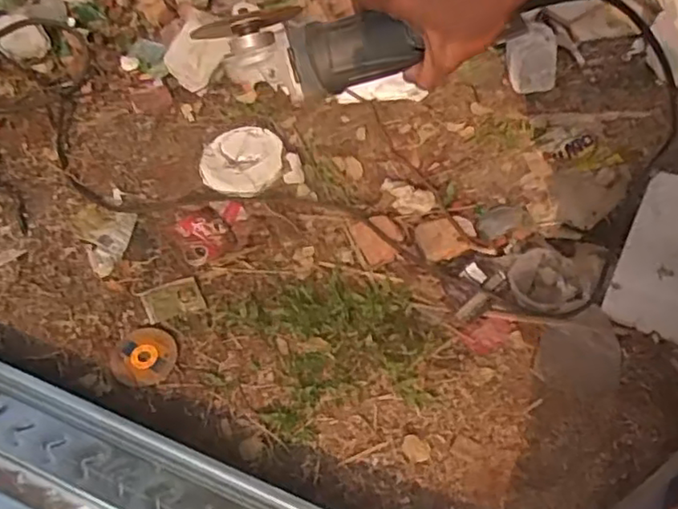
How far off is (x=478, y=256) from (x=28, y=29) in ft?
2.903

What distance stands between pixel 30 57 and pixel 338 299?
778mm

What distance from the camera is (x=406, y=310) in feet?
2.809

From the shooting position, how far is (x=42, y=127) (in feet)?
3.452

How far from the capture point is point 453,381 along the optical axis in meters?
0.766

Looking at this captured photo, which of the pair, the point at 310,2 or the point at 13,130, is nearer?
the point at 13,130

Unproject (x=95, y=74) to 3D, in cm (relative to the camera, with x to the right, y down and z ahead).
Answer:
(-43.3, -32.1, 114.0)

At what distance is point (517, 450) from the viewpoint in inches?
28.34

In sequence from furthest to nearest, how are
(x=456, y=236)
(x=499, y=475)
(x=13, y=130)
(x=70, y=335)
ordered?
(x=13, y=130) > (x=456, y=236) > (x=70, y=335) > (x=499, y=475)

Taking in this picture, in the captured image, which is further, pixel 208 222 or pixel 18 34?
pixel 18 34

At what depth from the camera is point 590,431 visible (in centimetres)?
73.1

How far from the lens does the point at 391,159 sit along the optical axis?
3.313ft

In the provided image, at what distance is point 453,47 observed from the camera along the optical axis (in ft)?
1.630

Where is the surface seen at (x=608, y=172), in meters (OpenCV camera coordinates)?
(0.412, -0.125, 0.955)

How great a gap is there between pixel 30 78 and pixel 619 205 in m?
1.006

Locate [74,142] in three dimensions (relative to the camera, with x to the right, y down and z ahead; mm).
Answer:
(-428, -181, 1034)

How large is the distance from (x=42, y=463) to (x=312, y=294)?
36.9cm

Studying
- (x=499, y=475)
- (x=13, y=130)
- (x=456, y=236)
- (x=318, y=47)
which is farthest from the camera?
(x=13, y=130)

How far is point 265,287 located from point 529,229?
0.393m

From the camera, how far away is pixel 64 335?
2.616 feet

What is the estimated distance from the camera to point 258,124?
103.6 centimetres

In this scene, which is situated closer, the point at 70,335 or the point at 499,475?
the point at 499,475

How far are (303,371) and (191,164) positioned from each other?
41.9 cm
